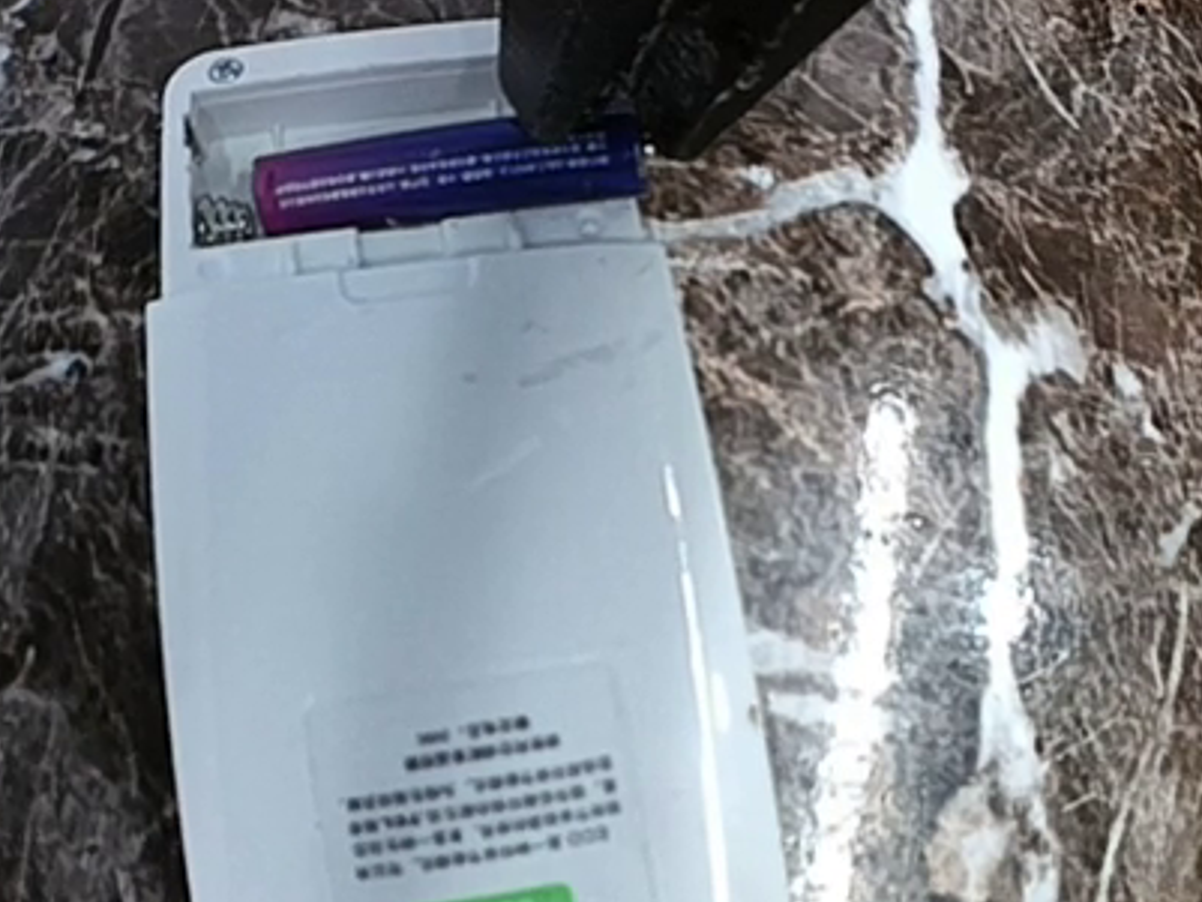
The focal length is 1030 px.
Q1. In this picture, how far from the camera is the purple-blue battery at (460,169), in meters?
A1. 0.103 m

